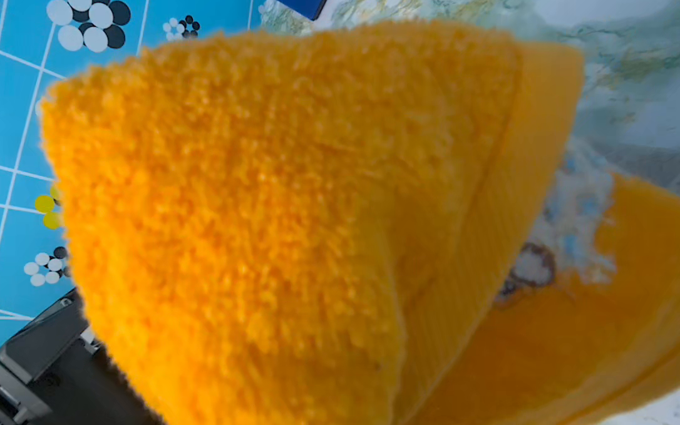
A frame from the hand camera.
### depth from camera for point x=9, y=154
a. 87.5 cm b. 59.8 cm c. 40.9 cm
b

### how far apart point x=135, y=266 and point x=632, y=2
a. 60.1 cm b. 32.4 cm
b

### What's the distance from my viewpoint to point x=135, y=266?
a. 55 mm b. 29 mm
a

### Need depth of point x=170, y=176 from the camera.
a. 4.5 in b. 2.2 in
b

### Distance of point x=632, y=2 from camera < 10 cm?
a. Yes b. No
b

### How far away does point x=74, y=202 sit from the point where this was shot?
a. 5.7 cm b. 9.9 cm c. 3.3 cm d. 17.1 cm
a

